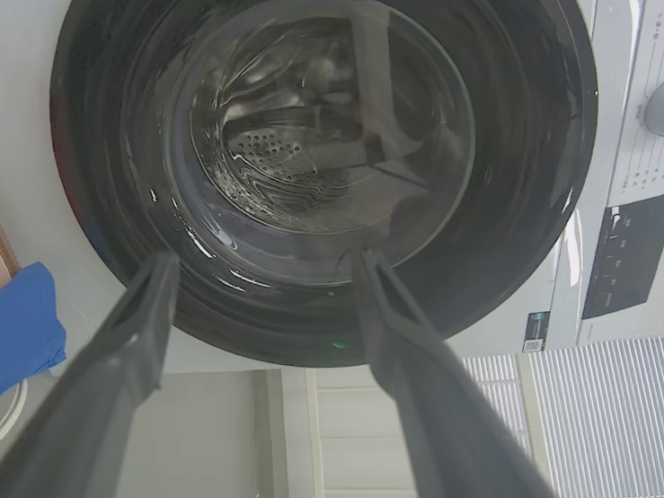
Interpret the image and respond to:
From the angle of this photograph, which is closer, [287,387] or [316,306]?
[316,306]

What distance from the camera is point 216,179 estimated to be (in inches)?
19.60

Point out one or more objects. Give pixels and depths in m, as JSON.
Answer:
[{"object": "door", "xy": [521, 102], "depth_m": 0.383}]

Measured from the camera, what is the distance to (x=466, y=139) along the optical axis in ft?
1.388

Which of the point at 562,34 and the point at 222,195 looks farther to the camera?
the point at 222,195

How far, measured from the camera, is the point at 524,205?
42.6 centimetres

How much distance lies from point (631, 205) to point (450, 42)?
0.275m

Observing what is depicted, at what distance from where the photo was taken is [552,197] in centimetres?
41.5

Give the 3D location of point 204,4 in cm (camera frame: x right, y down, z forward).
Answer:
(-10.6, -20.4, 35.0)

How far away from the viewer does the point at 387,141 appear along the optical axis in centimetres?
46.1

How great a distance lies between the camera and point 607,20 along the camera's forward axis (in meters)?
0.379

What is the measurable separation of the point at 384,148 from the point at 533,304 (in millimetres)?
264

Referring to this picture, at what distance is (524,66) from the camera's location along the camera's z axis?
1.198 ft

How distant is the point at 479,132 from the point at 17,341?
48.6cm

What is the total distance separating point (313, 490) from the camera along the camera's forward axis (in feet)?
5.692

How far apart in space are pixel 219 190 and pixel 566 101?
1.156 ft

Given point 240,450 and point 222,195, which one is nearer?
point 222,195

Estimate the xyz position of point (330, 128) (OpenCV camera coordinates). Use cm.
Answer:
(-0.3, -12.7, 46.5)
